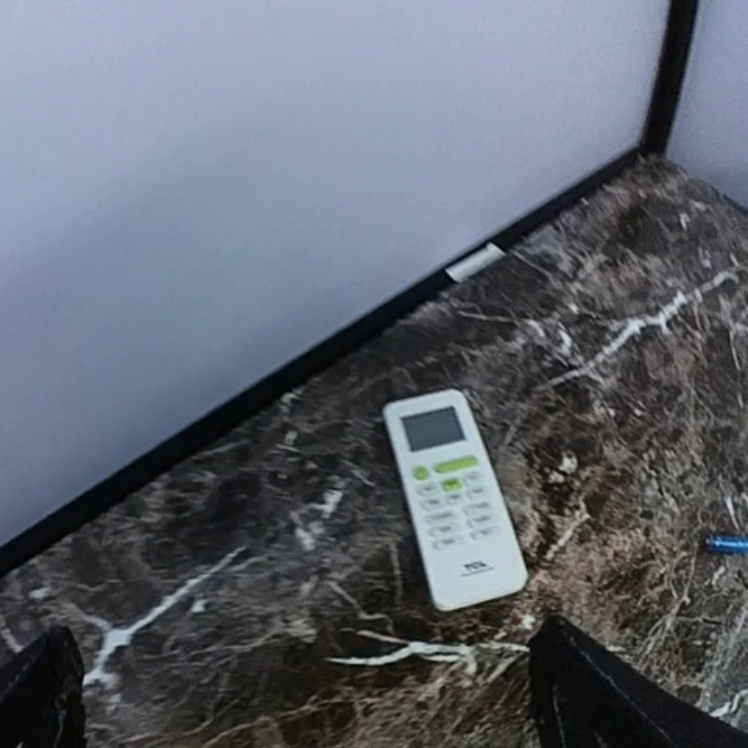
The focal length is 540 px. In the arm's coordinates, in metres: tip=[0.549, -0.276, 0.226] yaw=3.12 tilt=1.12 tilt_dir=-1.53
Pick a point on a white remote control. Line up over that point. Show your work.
White remote control: pixel (469, 549)
Going straight down, the gripper lands at: (356, 716)
Offset right in the picture ≈ 0.069 m
Offset up in the picture ≈ 0.087 m
Picture right, in the arm's axes = (cos(yaw), sin(yaw)) = (cos(3.12), sin(3.12)) = (-1.000, 0.022)
Picture up, in the arm's axes = (-sin(yaw), cos(yaw)) = (-0.022, -1.000)
Move = offset right * picture right + offset up * picture up = 0.069 * (-1.000, 0.022) + 0.087 * (-0.022, -1.000) = (-0.071, -0.085) m
Goal = tip + move = (0.549, -0.276) + (-0.071, -0.085) = (0.478, -0.361) m
Length of the move = sqrt((-0.071)^2 + (-0.085)^2) = 0.111 m
Lined up already (within 0.02 m)? 0.111 >= 0.02, so no
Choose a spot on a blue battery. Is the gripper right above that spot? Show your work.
Blue battery: pixel (719, 544)
Going straight down, the gripper lands at: (356, 716)
Offset right in the picture ≈ 0.241 m
Offset up in the picture ≈ 0.061 m
Picture right, in the arm's axes = (cos(yaw), sin(yaw)) = (cos(3.12), sin(3.12)) = (-1.000, 0.022)
Picture up, in the arm's axes = (-sin(yaw), cos(yaw)) = (-0.022, -1.000)
Move = offset right * picture right + offset up * picture up = 0.241 * (-1.000, 0.022) + 0.061 * (-0.022, -1.000) = (-0.242, -0.056) m
Goal = tip + move = (0.549, -0.276) + (-0.242, -0.056) = (0.307, -0.332) m
Length of the move = sqrt((-0.242)^2 + (-0.056)^2) = 0.248 m
Lined up (within 0.02 m)? 0.248 >= 0.02, so no
